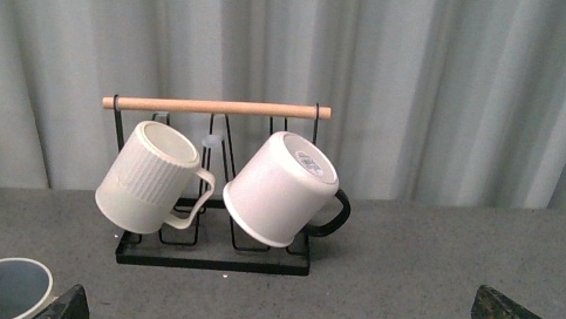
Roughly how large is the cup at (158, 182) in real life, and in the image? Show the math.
True size ≈ 11.8 cm
Edges: (127, 230), (188, 138)
Size in pixels = √((188 - 127)² + (230 - 138)²) = 110 px
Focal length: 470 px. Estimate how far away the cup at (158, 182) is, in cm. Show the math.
Distance = focal length × true size / size in pixels = 470 × 11.8 / 110 = 50.4 cm
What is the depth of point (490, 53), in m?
0.591
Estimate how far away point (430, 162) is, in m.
0.707
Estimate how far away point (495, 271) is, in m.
0.548
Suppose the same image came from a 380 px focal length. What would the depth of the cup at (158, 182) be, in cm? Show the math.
Distance = focal length × true size / size in pixels = 380 × 11.8 / 110 = 40.8 cm
